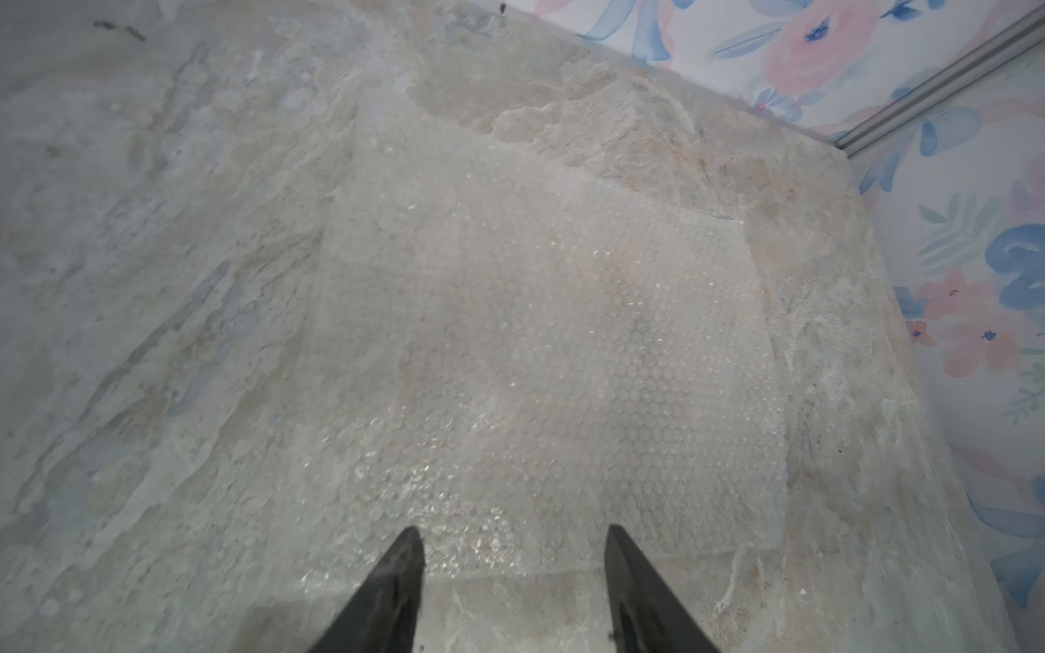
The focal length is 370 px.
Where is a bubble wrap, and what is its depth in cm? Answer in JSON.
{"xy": [539, 382], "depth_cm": 26.8}
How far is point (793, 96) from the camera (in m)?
0.537
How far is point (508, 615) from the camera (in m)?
0.220
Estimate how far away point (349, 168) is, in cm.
25.4
